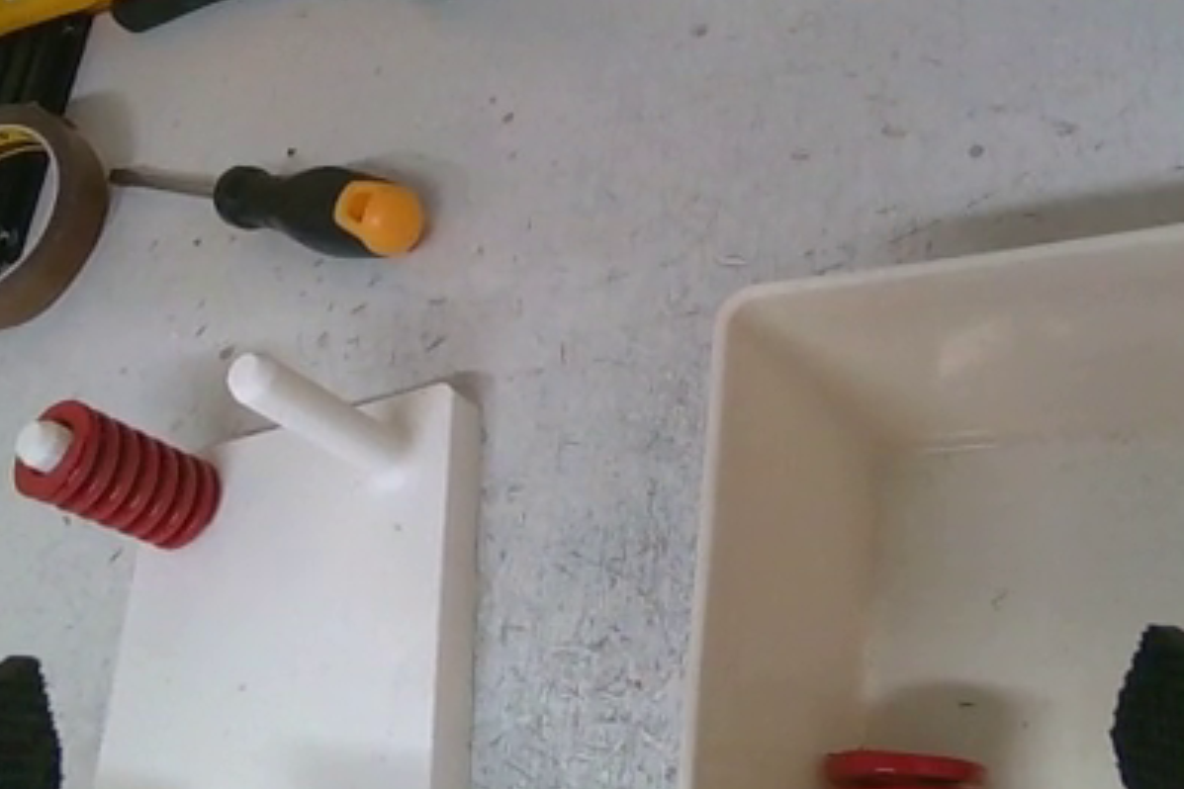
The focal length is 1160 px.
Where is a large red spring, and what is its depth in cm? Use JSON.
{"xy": [96, 467], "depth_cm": 32.0}
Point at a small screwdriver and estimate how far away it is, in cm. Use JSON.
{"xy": [333, 209], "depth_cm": 36.7}
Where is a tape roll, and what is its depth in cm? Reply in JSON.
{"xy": [16, 131], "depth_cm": 49.4}
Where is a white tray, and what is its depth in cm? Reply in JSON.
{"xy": [986, 467], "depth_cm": 25.3}
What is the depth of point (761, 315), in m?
0.22
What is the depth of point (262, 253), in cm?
41.9
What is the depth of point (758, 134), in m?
0.33
